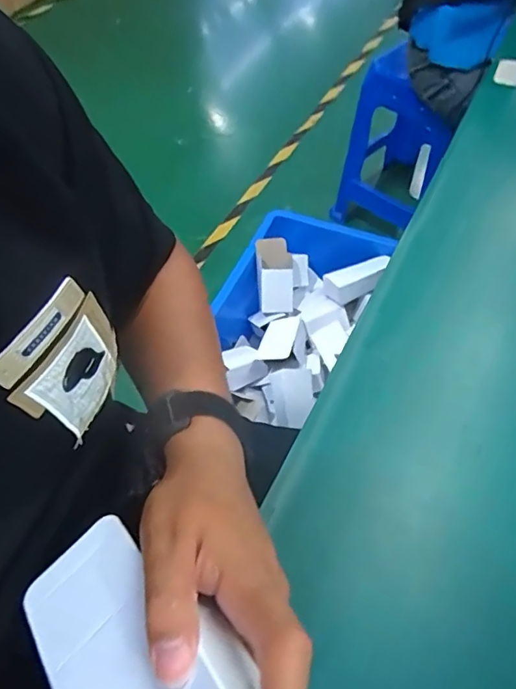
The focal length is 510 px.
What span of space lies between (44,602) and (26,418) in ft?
0.313

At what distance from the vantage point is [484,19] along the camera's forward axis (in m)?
1.028

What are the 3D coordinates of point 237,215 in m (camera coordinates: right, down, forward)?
(-0.066, -0.430, 1.718)

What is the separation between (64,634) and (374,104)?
1381mm

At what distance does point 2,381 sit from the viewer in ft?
0.802

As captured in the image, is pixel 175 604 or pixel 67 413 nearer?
pixel 175 604

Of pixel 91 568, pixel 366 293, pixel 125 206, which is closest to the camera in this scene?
pixel 91 568

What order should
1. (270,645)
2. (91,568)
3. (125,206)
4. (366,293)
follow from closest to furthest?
(270,645)
(91,568)
(125,206)
(366,293)

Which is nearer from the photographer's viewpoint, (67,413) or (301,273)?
(67,413)

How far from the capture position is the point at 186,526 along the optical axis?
24.4cm

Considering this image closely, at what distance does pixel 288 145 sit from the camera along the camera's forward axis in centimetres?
191.6

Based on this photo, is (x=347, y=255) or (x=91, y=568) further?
(x=347, y=255)

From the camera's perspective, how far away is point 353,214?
1579 mm

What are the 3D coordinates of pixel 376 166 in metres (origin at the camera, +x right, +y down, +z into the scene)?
(0.419, -0.623, 1.797)

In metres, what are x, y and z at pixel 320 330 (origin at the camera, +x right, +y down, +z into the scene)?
(0.126, -0.028, 1.013)

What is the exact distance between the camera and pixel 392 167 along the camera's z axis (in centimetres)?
183.7

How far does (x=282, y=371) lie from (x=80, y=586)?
0.665 meters

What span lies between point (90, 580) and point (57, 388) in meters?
0.099

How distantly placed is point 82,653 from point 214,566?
72 millimetres

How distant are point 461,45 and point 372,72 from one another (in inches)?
13.43

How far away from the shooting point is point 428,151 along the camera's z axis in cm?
172.7

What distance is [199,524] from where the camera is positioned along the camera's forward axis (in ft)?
0.805

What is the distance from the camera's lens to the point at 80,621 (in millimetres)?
245
